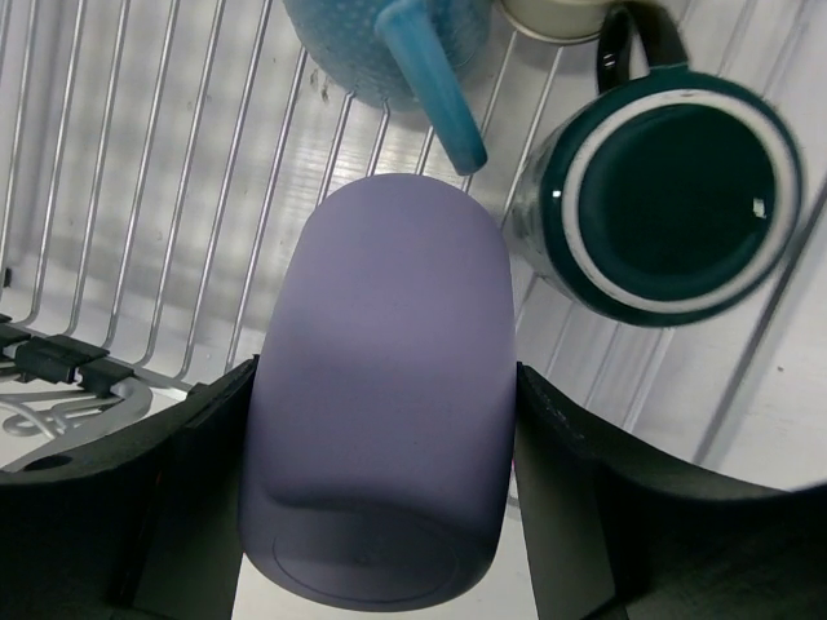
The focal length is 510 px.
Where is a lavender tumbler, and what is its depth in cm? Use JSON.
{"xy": [388, 284], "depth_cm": 11.5}
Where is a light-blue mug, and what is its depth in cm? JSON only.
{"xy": [375, 45], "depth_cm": 16.5}
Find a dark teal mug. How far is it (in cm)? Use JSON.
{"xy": [672, 194], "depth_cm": 15.9}
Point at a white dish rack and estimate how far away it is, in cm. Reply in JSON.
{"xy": [129, 194], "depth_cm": 31.4}
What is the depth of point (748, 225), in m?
0.156
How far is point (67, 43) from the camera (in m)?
0.300
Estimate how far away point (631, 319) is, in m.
0.169
